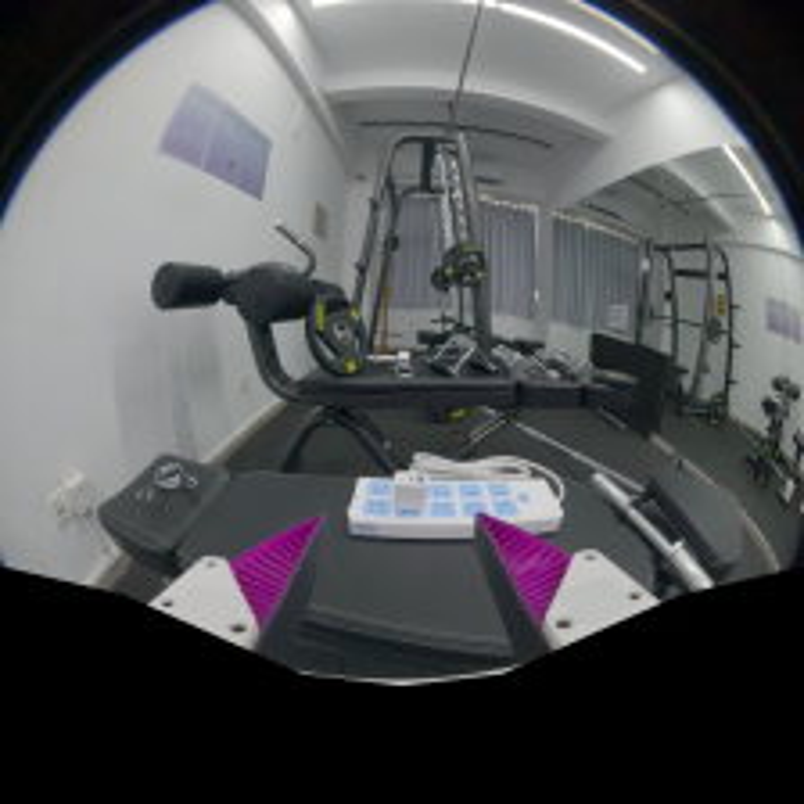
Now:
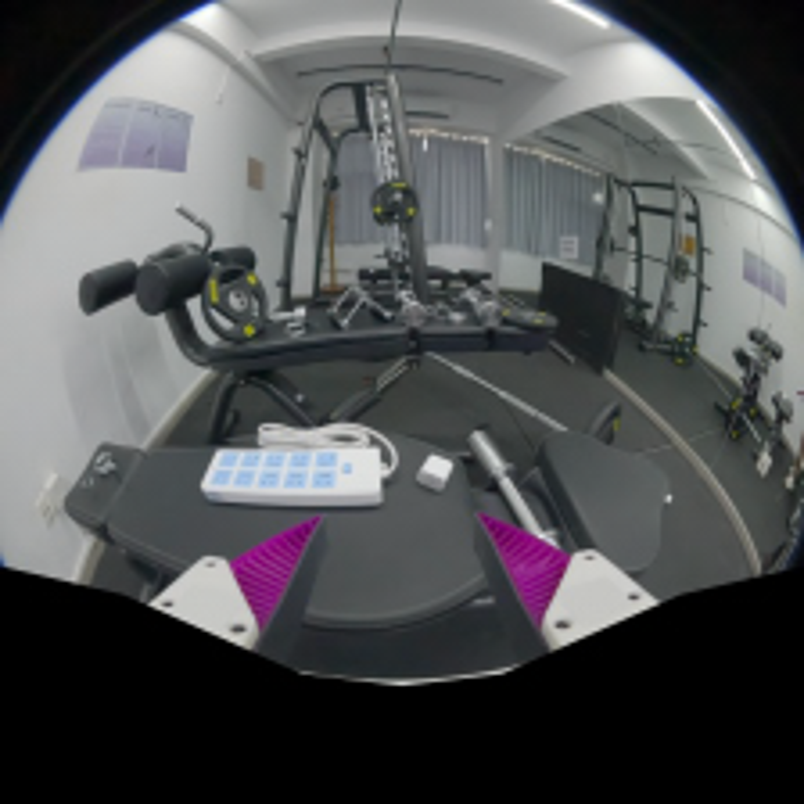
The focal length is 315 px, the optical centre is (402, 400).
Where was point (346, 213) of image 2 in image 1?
[401, 276]
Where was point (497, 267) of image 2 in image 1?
[545, 338]
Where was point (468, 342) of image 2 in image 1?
[562, 398]
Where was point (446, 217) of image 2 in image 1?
[497, 286]
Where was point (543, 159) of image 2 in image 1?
[586, 228]
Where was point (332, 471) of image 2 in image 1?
[510, 500]
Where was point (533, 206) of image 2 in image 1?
[577, 276]
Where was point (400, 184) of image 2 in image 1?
[470, 247]
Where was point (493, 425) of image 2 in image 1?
hidden
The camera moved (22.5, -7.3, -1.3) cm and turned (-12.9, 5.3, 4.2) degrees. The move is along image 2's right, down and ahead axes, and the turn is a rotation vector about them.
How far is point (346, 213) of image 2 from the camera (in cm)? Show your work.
In image 1: (401, 276)
Lens distortion: too large to triangulate
Estimated depth ≈ 379.6 cm
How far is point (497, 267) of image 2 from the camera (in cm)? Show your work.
In image 1: (545, 338)
Lens distortion: too large to triangulate
Estimated depth ≈ 421.6 cm
